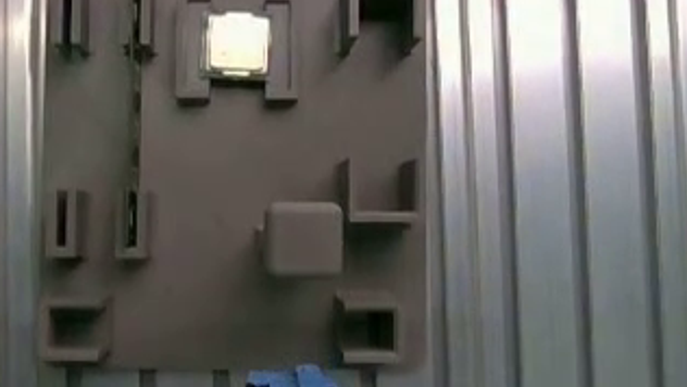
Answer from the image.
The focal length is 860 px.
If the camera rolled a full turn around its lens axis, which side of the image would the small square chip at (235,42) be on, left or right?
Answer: left
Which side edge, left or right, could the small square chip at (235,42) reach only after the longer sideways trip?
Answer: right
